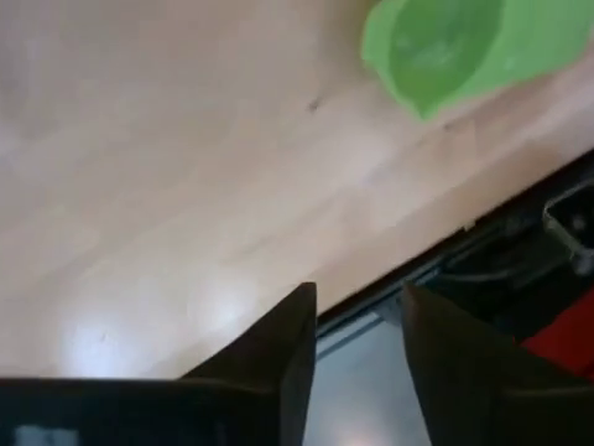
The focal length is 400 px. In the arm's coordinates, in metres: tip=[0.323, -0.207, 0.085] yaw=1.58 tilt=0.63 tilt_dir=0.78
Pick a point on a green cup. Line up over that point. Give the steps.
Green cup: at (449, 48)
Going straight down, the gripper lands at: (246, 135)
Offset right in the image ≈ 0.081 m
Offset up in the image ≈ 0.029 m
Image right, in the arm's axes = (cos(yaw), sin(yaw)) = (cos(1.58), sin(1.58)) = (-0.009, 1.000)
Image up, in the arm's axes = (-sin(yaw), cos(yaw)) = (-1.000, -0.009)
Move = offset right × image right + offset up × image up = 0.081 × (-0.009, 1.000) + 0.029 × (-1.000, -0.009) = (-0.030, 0.081) m
Goal = tip + move = (0.323, -0.207) + (-0.030, 0.081) = (0.293, -0.126) m
Length of the move = √((-0.030)² + 0.081²) = 0.086 m
Lined up before the move (within 0.02 m)? 0.086 ≥ 0.02, so no
